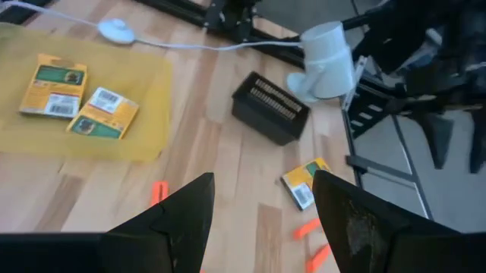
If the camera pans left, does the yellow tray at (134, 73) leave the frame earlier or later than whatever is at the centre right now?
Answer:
later
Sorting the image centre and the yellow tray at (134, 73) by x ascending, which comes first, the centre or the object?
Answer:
the object
